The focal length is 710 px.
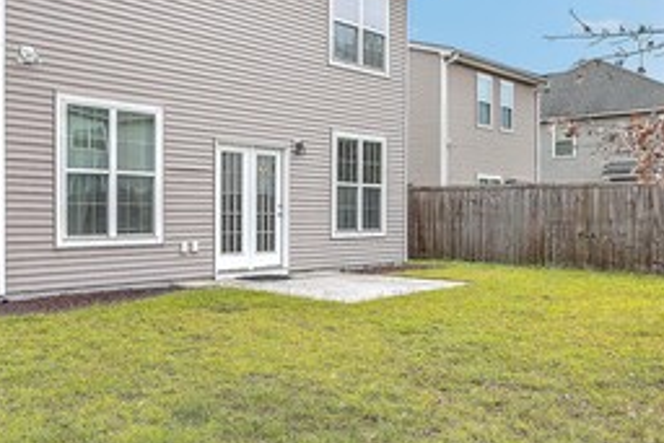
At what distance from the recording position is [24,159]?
786 cm

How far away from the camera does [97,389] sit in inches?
178

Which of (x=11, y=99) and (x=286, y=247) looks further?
(x=286, y=247)

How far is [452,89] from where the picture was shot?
2127cm

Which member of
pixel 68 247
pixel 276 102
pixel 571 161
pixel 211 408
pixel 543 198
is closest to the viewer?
pixel 211 408

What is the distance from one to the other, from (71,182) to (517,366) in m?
5.54

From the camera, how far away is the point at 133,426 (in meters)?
3.83

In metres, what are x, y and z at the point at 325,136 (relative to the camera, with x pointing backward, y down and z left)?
(-12.47, -1.47, 0.21)

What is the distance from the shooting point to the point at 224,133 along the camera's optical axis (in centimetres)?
1051

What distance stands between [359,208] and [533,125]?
13.9 metres

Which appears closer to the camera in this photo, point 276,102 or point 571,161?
point 276,102

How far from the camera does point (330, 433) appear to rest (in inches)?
155

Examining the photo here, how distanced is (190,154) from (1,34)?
316 cm

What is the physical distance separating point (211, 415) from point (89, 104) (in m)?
5.74

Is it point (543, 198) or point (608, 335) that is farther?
point (543, 198)

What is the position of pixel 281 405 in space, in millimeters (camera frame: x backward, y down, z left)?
(-4400, 1131, 341)

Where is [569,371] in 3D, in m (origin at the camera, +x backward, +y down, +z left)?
(-5.63, 1.08, -1.62)

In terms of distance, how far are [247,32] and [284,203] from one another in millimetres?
2759

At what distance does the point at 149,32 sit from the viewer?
938 cm

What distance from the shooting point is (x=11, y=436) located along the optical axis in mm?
3550

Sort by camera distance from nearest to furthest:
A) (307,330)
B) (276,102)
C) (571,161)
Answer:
(307,330) < (276,102) < (571,161)

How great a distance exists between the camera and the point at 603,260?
14180 mm

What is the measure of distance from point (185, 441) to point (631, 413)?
267 centimetres
